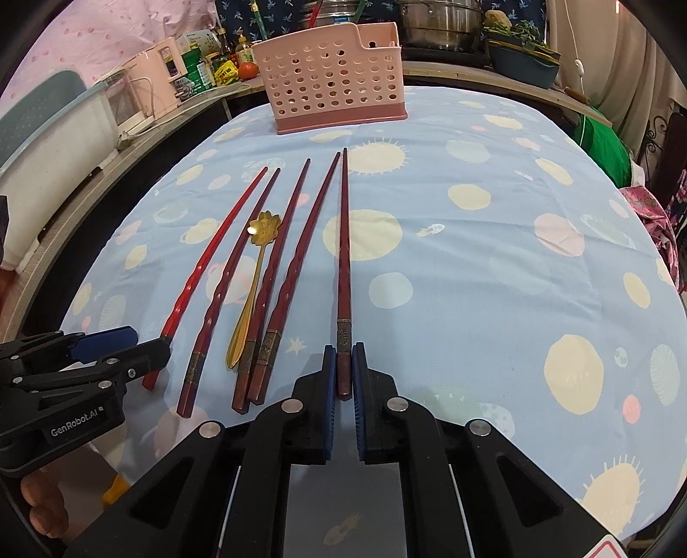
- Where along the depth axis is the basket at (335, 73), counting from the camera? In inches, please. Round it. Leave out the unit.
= 10
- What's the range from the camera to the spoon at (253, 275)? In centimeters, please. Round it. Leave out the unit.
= 17
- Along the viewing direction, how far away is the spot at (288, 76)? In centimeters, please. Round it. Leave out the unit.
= 25
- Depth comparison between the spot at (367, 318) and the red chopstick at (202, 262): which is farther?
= red chopstick at (202, 262)
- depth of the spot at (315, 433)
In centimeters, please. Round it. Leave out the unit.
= 7
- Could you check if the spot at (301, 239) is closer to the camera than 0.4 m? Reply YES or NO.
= YES
